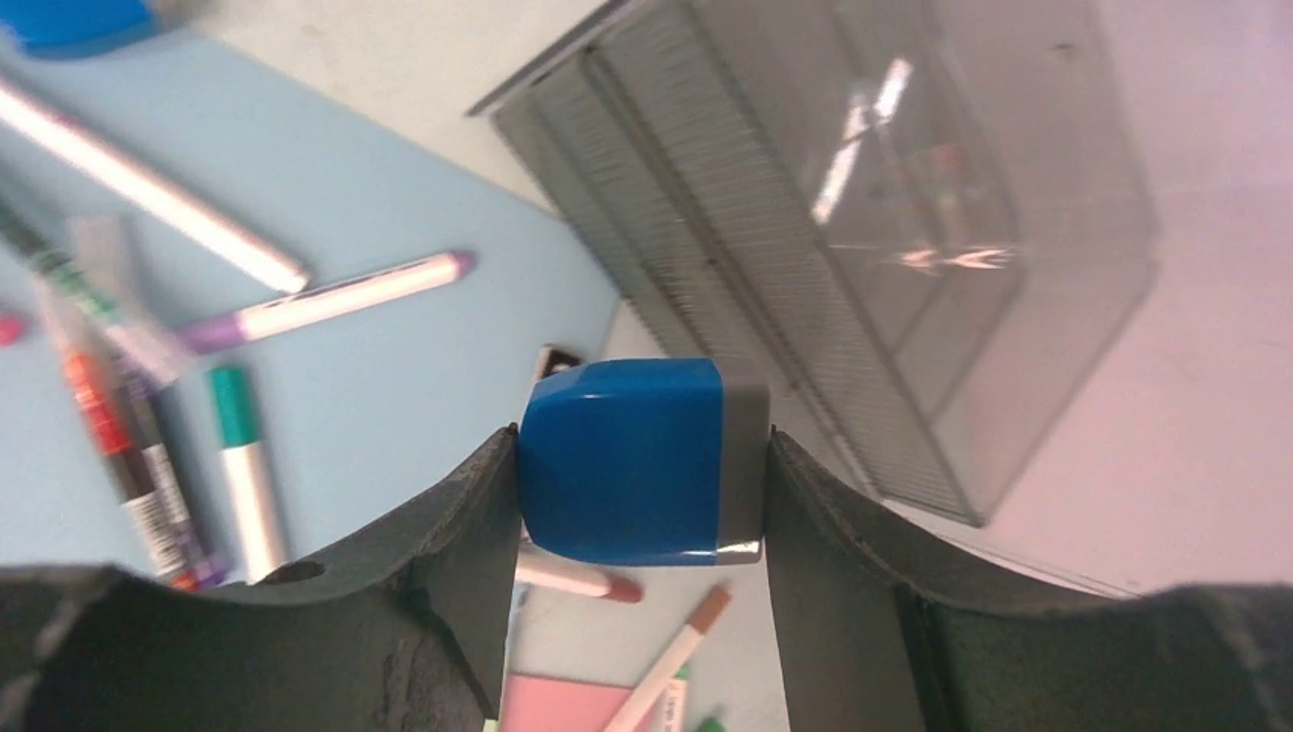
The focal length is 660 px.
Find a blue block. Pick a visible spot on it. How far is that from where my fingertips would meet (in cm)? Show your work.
Where the fingertips would meet: pixel (645, 441), depth ≈ 14.9 cm
Blue block: pixel (618, 473), depth ≈ 13.5 cm
Forward = object depth − fingertip depth = 13.5 − 14.9 = -1.4 cm
Right of the fingertips ≈ -0.5 cm
Down from the fingertips ≈ 0.5 cm
Total distance = √(forward² + right² + down²) = √((-1.4)² + (-0.5)² + 0.5²) = 1.6 cm
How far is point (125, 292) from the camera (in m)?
0.231
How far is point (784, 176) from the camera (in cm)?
20.1
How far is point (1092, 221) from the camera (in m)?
0.330
